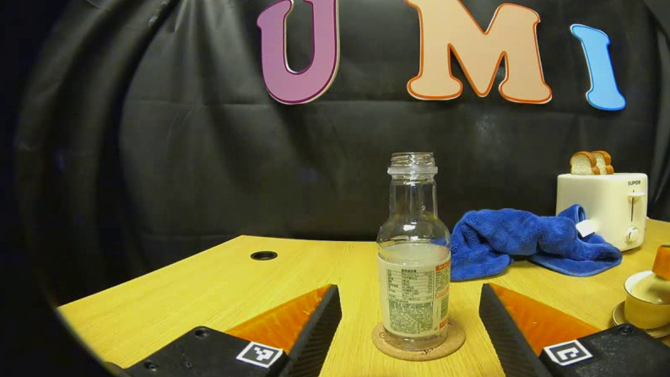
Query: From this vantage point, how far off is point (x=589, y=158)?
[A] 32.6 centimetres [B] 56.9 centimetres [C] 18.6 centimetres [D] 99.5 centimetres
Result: A
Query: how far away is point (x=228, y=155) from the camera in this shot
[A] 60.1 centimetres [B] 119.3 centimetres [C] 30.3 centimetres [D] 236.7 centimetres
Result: A
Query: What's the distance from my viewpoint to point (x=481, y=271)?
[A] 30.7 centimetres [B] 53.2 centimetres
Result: A
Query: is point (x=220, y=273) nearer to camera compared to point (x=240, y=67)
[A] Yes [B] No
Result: A
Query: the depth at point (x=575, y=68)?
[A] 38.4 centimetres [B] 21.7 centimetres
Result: A
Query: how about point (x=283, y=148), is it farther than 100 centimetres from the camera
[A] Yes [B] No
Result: B
